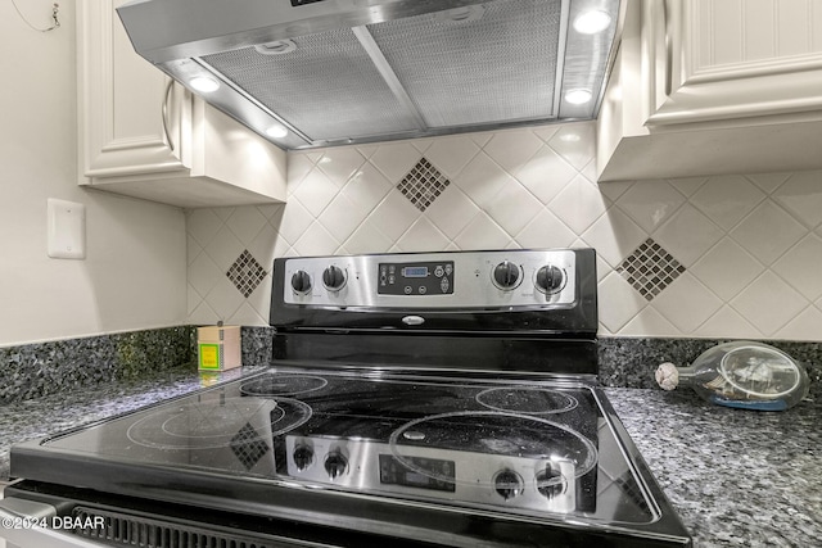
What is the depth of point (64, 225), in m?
1.08
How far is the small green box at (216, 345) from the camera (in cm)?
128.4
